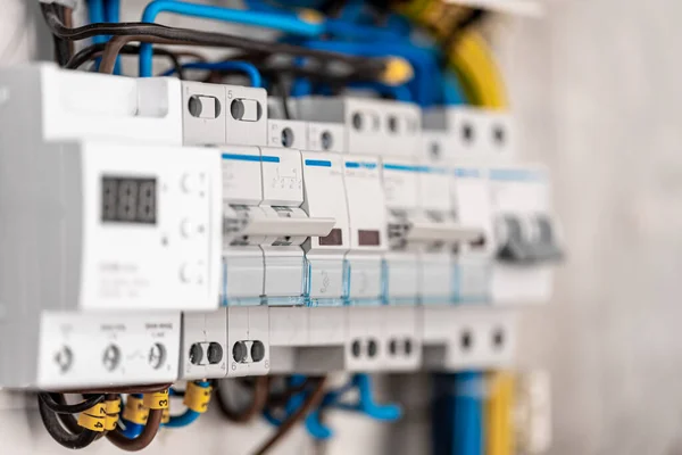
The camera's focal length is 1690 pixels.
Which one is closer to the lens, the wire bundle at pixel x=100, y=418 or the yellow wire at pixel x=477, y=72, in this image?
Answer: wire bundle
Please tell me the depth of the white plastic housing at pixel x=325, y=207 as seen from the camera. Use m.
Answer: 0.524
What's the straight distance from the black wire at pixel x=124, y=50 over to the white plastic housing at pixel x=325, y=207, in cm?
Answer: 7.9
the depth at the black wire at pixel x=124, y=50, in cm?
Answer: 52.4
